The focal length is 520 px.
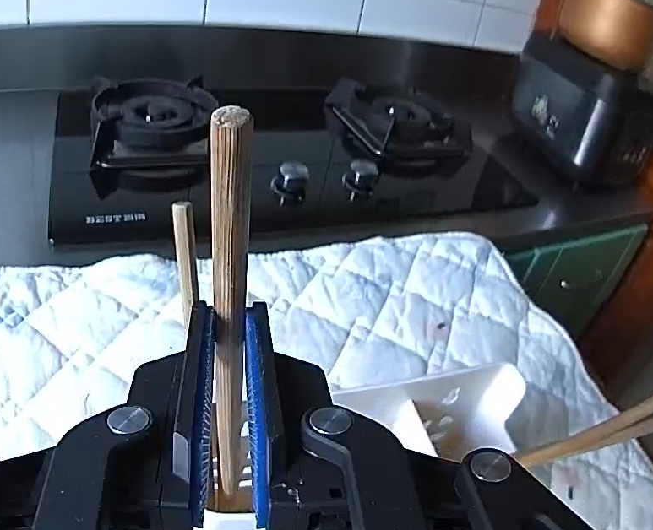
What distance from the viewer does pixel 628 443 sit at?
444mm

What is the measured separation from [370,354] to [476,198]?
419mm

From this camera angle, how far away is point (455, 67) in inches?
44.82

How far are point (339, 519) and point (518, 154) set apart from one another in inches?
39.54

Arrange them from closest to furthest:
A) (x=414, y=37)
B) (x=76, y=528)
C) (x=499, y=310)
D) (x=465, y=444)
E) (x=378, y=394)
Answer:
1. (x=76, y=528)
2. (x=378, y=394)
3. (x=465, y=444)
4. (x=499, y=310)
5. (x=414, y=37)

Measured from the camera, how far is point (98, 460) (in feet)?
0.230

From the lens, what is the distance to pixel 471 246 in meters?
0.642

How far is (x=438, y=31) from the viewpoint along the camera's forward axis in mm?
1089

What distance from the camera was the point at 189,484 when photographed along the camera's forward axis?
0.243 feet

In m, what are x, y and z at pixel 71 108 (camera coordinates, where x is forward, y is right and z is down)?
(0.753, -0.416, -0.252)

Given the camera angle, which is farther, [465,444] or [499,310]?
[499,310]

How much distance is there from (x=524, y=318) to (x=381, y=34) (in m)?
0.737

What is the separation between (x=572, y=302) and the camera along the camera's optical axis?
3.252 ft

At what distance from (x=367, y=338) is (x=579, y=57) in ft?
2.315

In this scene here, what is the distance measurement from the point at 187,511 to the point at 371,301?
1.527ft

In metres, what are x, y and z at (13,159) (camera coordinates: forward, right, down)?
(0.616, -0.431, -0.138)

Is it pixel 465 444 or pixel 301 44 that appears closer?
pixel 465 444

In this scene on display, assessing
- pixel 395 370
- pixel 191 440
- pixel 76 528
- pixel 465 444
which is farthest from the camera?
pixel 395 370

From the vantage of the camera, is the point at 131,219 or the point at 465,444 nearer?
the point at 465,444

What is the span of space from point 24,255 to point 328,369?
341 mm

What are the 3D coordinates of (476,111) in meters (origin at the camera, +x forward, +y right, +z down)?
(1.105, 0.347, -0.329)

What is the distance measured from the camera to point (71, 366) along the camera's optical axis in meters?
0.388

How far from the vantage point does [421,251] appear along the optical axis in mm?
621
